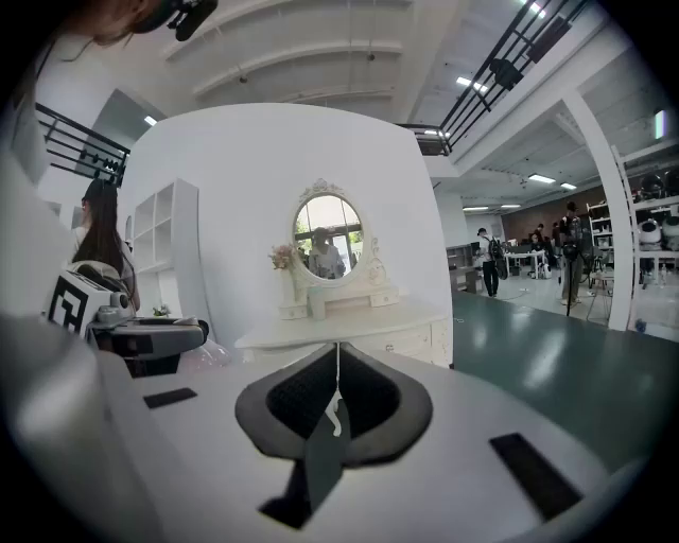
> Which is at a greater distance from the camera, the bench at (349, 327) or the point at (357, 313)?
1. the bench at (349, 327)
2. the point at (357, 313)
2.
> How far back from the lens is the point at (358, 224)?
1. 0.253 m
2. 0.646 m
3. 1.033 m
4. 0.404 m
3.
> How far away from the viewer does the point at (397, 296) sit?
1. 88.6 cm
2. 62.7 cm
1.
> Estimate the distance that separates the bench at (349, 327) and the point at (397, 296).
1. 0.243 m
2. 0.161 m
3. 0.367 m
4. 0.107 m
3.
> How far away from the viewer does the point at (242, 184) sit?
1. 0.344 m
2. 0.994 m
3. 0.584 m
2.
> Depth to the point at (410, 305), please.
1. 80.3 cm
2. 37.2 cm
1.
